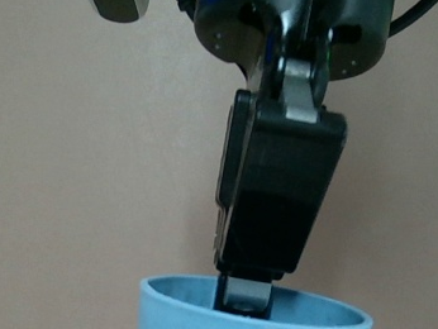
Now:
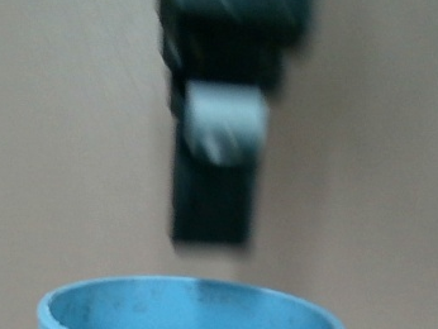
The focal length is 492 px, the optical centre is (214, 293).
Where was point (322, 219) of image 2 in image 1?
hidden
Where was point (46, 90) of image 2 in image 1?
[95, 184]
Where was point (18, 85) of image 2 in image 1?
[72, 177]
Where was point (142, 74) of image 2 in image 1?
[182, 179]
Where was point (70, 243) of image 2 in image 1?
[97, 320]
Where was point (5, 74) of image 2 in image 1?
[62, 167]
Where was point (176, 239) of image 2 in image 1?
moved
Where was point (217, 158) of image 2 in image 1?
moved
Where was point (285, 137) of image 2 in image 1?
hidden
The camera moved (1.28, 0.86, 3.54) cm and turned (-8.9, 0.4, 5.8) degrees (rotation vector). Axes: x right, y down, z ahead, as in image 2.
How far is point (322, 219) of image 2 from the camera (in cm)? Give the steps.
Same point in image 1: hidden, so can't triangulate
Depth by eye: about 44.9 cm
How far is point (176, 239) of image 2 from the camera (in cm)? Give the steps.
Same point in image 1: it moved, so can't triangulate
Depth by eye: about 17.5 cm
